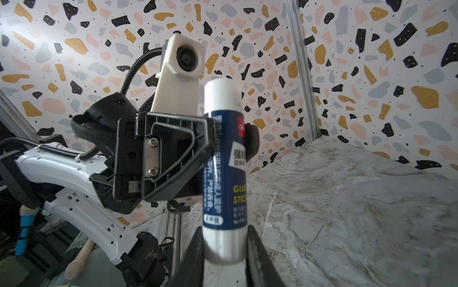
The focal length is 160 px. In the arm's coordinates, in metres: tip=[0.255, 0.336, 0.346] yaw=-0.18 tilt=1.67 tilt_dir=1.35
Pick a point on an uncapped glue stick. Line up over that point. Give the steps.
Uncapped glue stick: pixel (224, 159)
Where the gripper would land: below the image
Error right in the image ≈ 0.016 m
Error up in the image ≈ 0.004 m
Image right, in the arm's axes = (cos(yaw), sin(yaw)) = (cos(-0.18), sin(-0.18)) = (0.984, -0.179)
Image up, in the arm's axes = (-sin(yaw), cos(yaw)) = (0.179, 0.984)
Move = error right × image right + error up × image up = 0.016 × (0.984, -0.179) + 0.004 × (0.179, 0.984) = (0.016, 0.001) m
New position = tip + move = (0.255, 0.336) + (0.016, 0.001) = (0.271, 0.337) m
Distance to move = √(0.016² + 0.001²) = 0.016 m
Already lined up (within 0.02 m)? 0.016 < 0.02, so yes
